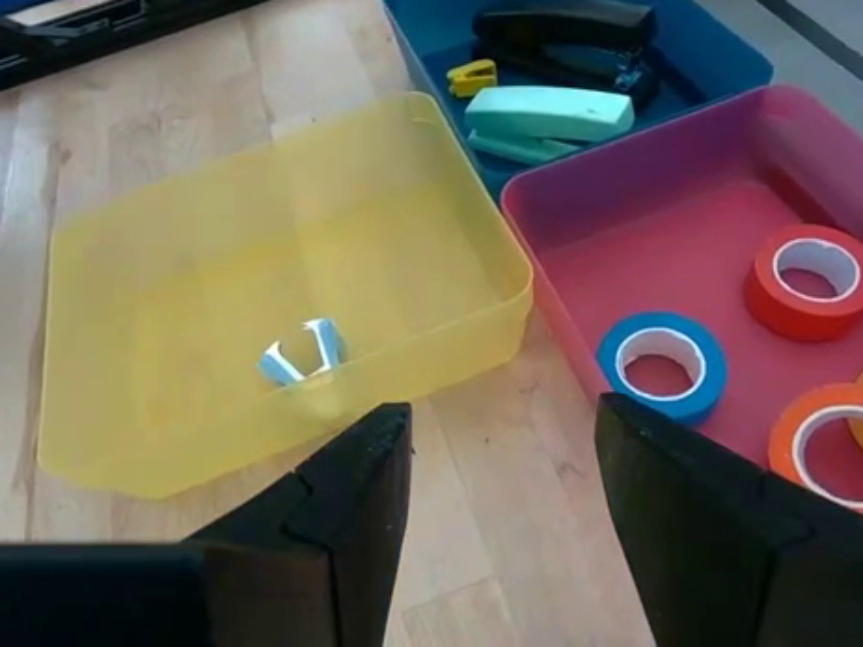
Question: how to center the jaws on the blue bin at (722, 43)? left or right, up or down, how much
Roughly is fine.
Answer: Approximately 17 centimetres right and 8 centimetres up.

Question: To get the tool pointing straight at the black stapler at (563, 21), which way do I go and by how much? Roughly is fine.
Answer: Move the gripper 7 centimetres right and 10 centimetres up.

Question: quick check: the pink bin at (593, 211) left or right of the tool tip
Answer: I'm going with right.

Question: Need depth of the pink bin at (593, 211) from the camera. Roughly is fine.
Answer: I'd say 37 centimetres.

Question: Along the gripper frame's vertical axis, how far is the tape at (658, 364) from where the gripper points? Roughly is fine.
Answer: In the gripper's frame, the vertical correction needed to align with the tape at (658, 364) is 8 centimetres down.

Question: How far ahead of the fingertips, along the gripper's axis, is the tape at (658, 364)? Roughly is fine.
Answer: About 20 centimetres.

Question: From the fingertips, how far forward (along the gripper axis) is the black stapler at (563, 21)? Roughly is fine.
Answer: That'd be 38 centimetres.

